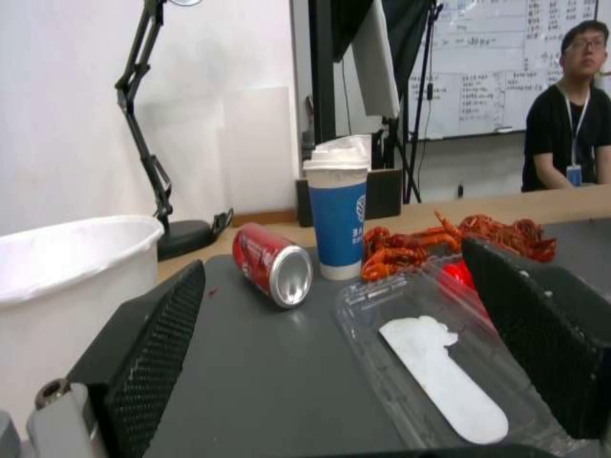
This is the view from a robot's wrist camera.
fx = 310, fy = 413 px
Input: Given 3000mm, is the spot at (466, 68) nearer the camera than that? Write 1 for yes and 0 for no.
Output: 1
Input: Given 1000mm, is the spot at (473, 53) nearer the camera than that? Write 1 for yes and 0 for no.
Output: 0
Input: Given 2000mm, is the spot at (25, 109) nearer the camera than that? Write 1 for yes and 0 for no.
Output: 1
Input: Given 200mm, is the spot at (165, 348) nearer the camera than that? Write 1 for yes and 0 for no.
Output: 1
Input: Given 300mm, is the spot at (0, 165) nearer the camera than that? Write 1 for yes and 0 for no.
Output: 0
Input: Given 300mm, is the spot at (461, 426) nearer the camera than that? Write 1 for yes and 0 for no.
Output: 1
